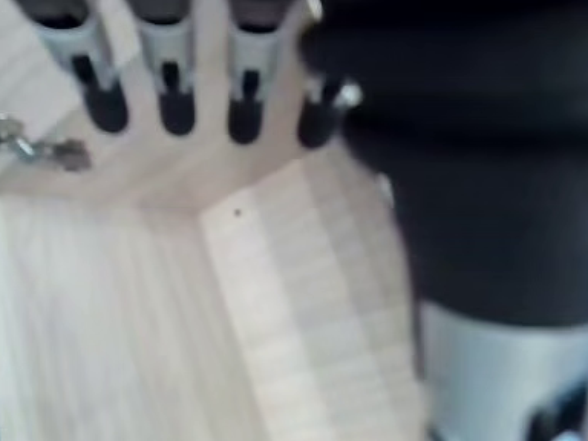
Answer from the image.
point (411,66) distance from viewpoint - 4.9 cm
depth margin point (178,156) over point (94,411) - 8.9 cm
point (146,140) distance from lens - 47.5 cm
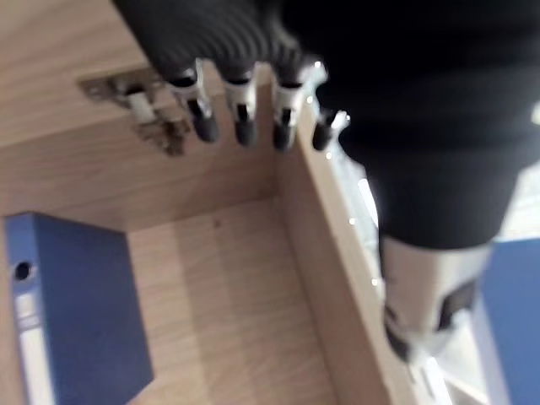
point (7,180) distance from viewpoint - 23.1 cm
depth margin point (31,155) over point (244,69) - 10.1 cm
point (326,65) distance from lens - 5.4 cm
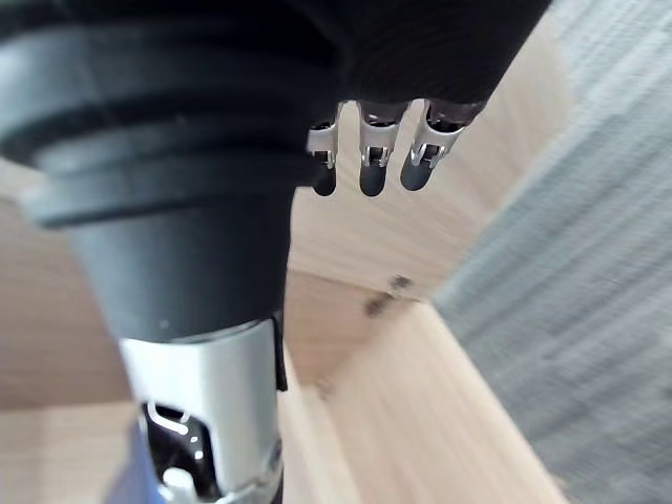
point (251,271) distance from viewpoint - 6.3 cm
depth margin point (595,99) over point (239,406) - 55.2 cm
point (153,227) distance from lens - 5.3 cm
